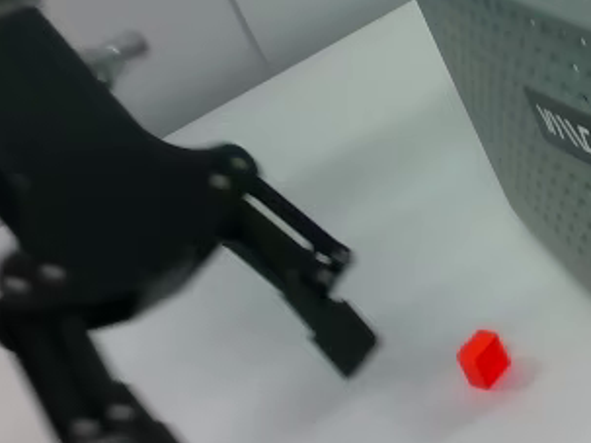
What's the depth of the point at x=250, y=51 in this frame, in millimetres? 793 mm
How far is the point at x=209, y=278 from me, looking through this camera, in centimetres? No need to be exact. 58 cm
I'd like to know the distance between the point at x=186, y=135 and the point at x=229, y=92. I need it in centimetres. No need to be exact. 7 cm
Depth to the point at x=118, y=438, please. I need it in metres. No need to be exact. 0.33 m
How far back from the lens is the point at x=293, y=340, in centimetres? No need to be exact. 50 cm
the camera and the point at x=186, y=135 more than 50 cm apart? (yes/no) Yes
